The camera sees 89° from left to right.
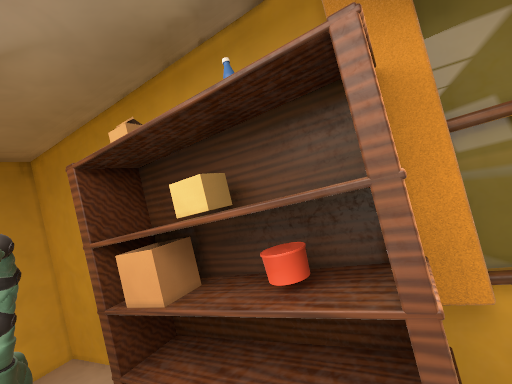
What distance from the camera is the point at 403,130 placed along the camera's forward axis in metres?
1.19

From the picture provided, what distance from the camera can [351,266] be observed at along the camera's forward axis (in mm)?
1231

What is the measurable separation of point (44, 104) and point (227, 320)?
228.0 centimetres

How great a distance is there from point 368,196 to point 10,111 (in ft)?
9.22

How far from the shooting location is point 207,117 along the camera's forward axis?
1256 mm

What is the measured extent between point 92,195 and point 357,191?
1.54 metres

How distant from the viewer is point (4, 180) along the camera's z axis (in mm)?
3135

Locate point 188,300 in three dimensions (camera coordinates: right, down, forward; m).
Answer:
(-0.345, 0.555, 1.326)

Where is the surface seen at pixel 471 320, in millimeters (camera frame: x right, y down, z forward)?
(1047, 624, 1259)

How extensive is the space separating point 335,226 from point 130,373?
4.829 feet

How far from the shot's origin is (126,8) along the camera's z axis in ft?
4.72

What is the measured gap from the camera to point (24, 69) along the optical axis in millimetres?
1710

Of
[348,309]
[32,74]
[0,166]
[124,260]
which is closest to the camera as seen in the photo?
[348,309]

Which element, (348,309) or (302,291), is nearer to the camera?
(348,309)

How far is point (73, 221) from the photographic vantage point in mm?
3001

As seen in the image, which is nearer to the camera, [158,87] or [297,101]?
[297,101]

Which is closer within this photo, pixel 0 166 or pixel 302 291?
pixel 302 291

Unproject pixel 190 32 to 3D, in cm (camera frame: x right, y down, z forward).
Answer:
(-44.2, -107.6, 174.8)

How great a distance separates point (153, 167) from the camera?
1851 mm

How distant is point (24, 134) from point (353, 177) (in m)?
3.16

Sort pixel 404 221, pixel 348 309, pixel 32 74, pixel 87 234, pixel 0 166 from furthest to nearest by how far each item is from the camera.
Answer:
pixel 0 166 > pixel 32 74 > pixel 87 234 > pixel 348 309 > pixel 404 221

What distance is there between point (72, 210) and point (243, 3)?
111.21 inches

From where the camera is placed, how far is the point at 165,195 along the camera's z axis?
181.7cm
